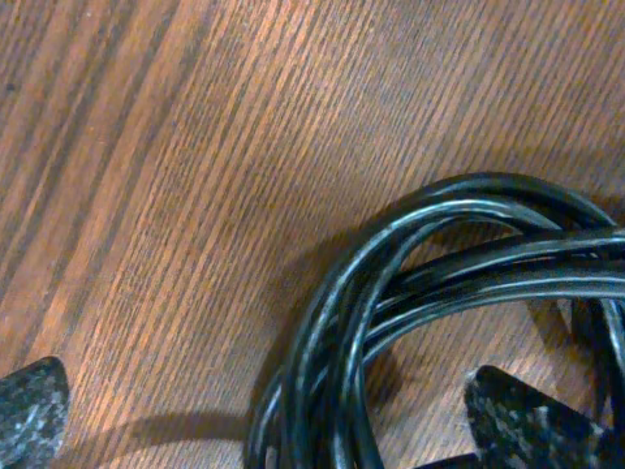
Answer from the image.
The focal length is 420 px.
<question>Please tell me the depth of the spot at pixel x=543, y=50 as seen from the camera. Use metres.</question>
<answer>about 0.11 meters</answer>
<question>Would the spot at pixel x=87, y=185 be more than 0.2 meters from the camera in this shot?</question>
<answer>no</answer>
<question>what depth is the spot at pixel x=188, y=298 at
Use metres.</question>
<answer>about 0.11 meters</answer>
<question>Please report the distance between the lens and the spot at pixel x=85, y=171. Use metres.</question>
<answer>about 0.11 meters</answer>
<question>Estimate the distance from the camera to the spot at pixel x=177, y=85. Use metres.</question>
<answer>about 0.11 meters</answer>
